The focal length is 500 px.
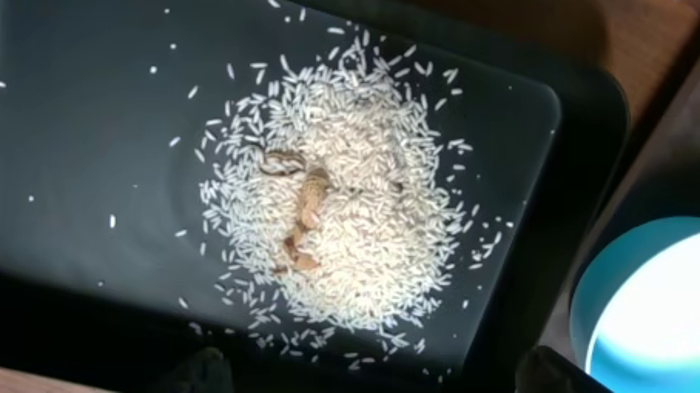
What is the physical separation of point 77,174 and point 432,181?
16.2cm

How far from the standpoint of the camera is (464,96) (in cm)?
22.2

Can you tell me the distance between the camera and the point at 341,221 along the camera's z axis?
0.230m

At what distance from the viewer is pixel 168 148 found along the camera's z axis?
8.95 inches

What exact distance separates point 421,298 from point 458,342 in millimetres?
33

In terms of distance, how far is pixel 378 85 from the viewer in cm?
22.0

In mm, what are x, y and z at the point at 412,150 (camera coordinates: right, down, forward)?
(29, -21, 227)

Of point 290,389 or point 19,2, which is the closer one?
point 19,2

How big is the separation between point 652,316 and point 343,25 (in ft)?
0.691

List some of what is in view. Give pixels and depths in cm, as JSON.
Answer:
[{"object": "black tray", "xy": [76, 104], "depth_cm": 22.2}, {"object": "rice", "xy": [338, 219], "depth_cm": 23.0}]

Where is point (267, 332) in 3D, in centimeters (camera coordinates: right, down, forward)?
(-4.1, 6.8, 25.4)

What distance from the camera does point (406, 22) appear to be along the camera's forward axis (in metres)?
0.199

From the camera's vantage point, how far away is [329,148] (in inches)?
8.75

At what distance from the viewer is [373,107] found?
0.220m

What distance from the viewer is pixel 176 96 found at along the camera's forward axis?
22.1 centimetres

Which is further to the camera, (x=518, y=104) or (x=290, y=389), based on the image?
(x=290, y=389)

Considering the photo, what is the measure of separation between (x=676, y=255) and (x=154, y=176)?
0.826 ft

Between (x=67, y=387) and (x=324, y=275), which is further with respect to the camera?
(x=67, y=387)
